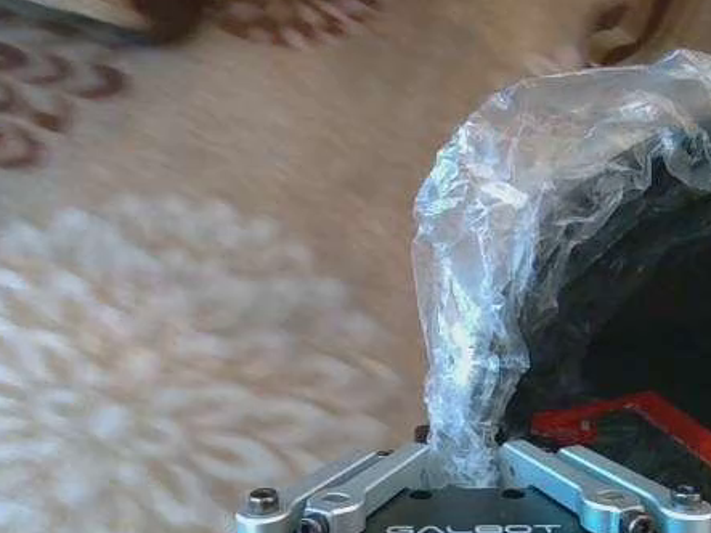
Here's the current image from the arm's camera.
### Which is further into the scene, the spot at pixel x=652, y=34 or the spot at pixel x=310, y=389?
spot at pixel x=652, y=34

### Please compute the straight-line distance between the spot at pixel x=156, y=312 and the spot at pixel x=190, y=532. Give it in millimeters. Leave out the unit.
193

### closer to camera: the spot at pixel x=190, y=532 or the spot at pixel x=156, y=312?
spot at pixel x=190, y=532

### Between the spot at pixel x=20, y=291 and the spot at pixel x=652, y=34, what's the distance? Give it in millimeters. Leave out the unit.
689

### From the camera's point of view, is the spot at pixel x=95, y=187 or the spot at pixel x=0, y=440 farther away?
spot at pixel x=95, y=187

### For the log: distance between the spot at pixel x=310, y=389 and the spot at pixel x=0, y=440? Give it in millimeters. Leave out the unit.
242

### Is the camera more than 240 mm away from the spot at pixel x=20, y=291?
yep

